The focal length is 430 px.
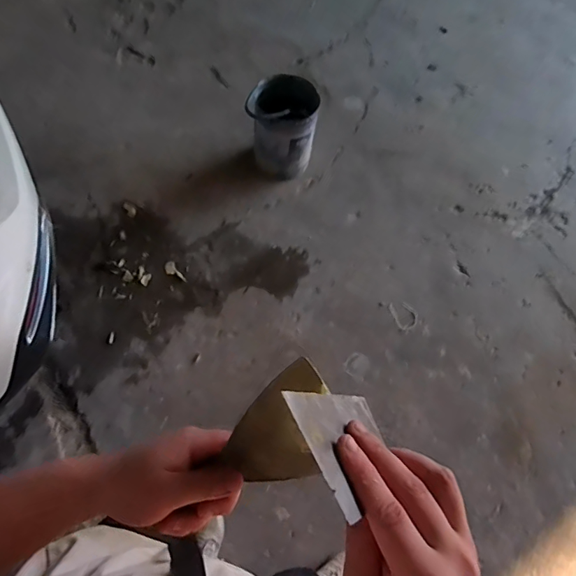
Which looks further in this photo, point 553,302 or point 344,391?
point 553,302

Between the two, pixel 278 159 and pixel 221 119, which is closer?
pixel 278 159

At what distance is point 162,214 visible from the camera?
73.54 inches

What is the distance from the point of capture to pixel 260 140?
1.823 meters

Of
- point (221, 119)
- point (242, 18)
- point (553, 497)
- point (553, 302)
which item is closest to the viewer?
point (553, 497)

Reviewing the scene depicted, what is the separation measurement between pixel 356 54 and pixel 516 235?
4.460 ft

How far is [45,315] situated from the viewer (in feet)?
3.554

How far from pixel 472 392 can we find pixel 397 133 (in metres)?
1.300

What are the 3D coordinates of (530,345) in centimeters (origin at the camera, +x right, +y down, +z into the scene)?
(97.9, 23.3, 172.2)

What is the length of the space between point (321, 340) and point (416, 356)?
0.379 metres

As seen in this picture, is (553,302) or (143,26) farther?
(143,26)

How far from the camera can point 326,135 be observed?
82.89 inches

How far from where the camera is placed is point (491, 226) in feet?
6.466

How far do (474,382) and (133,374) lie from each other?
127.2 centimetres

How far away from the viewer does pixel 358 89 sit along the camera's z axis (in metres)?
2.294

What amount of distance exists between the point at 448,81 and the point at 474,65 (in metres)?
0.228

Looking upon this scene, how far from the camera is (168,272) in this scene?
172.1cm

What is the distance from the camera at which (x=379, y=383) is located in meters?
1.616

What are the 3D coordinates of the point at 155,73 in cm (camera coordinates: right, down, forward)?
(-68.8, -111.4, 221.3)

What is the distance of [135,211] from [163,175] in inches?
8.75

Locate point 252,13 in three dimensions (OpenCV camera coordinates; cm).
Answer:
(-20.5, -156.6, 243.0)

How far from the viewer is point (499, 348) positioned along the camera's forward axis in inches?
66.74

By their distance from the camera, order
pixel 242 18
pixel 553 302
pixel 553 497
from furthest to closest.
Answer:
pixel 242 18 > pixel 553 302 > pixel 553 497
